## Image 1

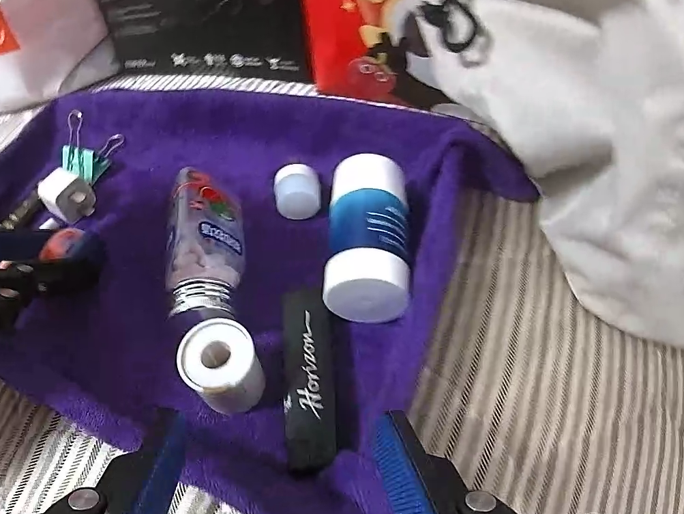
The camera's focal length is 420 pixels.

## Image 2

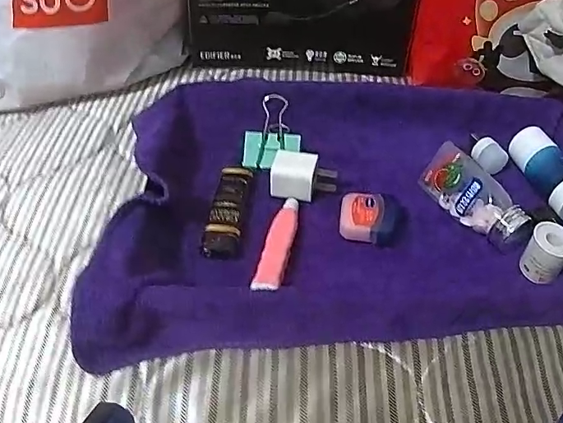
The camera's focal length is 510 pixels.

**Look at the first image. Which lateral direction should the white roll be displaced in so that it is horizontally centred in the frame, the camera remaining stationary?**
Right

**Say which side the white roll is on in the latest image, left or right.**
Right

